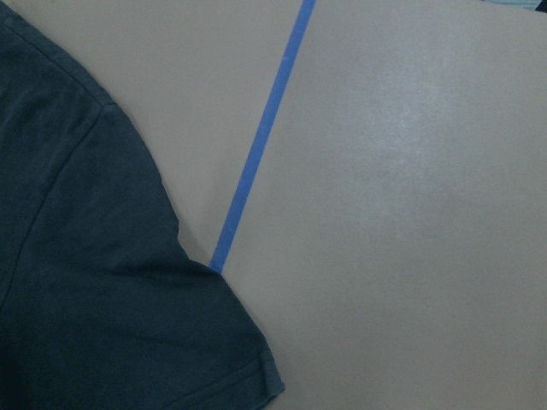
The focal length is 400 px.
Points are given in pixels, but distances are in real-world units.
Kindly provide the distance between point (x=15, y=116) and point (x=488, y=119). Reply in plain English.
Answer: Around 358 mm, point to point.
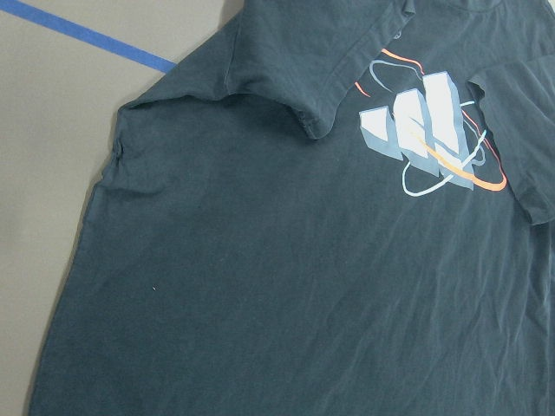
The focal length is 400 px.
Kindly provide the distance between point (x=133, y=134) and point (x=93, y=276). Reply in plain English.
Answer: Around 99 mm, point to point.
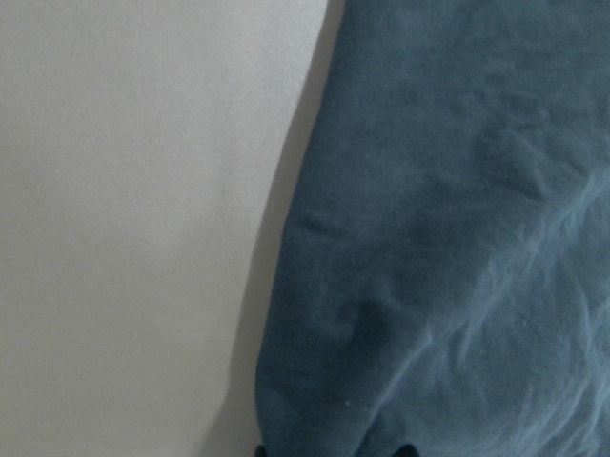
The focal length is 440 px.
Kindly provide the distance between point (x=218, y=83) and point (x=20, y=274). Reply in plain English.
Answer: Around 84 mm, point to point.
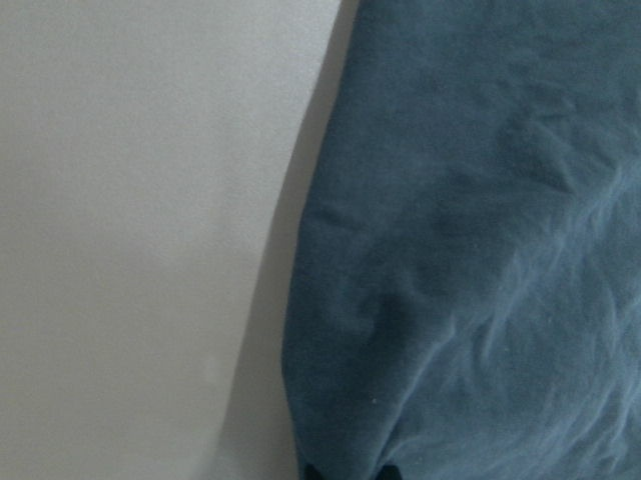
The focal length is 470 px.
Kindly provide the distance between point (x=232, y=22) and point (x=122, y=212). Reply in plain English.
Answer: Around 69 mm, point to point.
